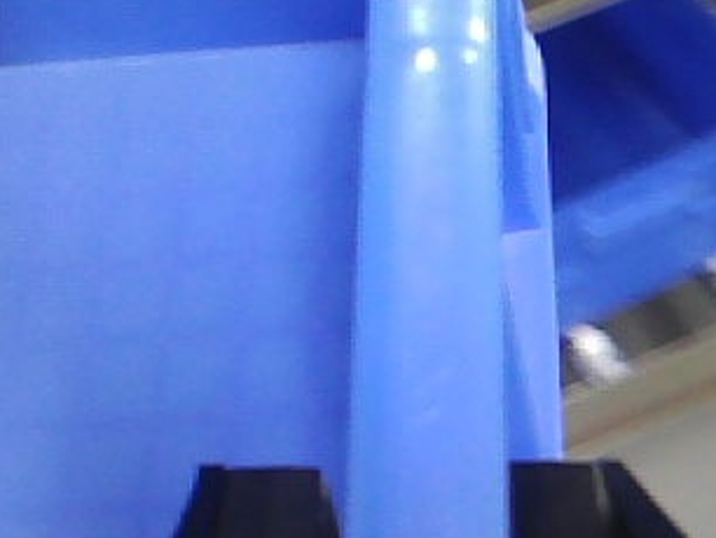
The distance between the camera and the surface at (424, 211) comes out to 100 mm.
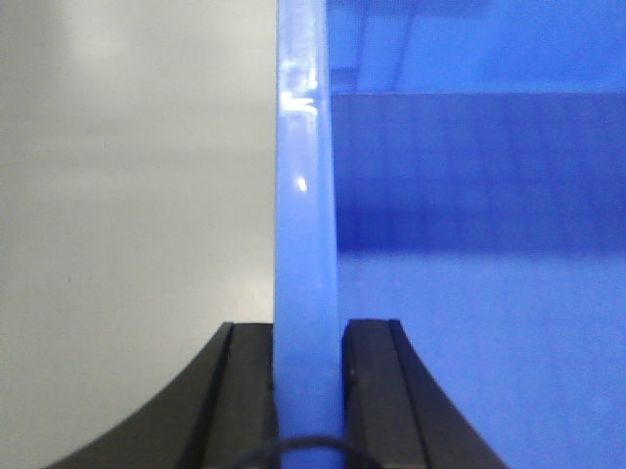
The distance between the camera and the surface at (334, 275) comes out to 110 mm.
